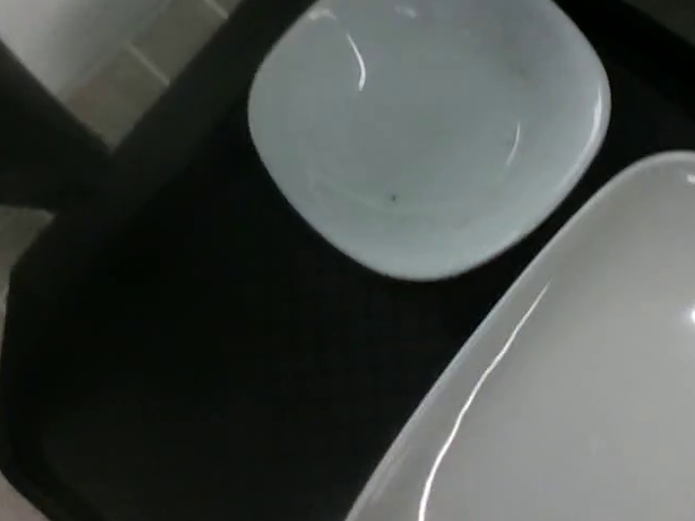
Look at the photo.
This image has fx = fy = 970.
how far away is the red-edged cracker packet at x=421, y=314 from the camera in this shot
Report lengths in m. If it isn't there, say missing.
missing
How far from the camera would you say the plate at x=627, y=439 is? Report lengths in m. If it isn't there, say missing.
around 0.359 metres
